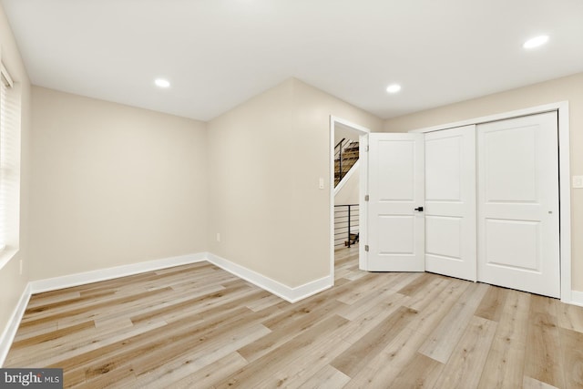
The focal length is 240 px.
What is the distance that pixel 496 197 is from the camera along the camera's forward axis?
10.1ft

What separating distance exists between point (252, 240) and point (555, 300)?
346 cm

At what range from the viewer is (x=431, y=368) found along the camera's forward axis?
63.2 inches

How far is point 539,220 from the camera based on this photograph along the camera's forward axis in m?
2.79

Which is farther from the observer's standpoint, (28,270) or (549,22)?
(28,270)

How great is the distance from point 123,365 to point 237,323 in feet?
2.74

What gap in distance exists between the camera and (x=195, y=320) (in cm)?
222

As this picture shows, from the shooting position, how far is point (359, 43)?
2100mm

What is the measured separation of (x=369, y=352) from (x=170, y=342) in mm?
1515

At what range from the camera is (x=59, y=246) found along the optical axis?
2.99m

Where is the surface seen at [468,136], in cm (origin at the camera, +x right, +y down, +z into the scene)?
(237, -78, 324)

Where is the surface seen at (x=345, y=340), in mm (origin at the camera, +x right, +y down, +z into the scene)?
(427, 1149, 1915)

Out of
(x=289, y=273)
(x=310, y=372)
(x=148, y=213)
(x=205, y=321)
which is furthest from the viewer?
(x=148, y=213)

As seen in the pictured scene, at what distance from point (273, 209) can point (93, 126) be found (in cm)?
268

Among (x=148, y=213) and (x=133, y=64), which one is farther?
(x=148, y=213)

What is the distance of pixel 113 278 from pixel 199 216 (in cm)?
147

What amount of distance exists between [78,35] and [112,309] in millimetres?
2489

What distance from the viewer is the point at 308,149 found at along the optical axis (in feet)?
9.26

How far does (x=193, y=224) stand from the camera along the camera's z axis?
418 centimetres

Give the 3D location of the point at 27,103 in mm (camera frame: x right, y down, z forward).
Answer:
(-2841, -981, 2617)

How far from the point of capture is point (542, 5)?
1673 millimetres

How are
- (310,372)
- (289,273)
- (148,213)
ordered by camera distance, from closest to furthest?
(310,372)
(289,273)
(148,213)
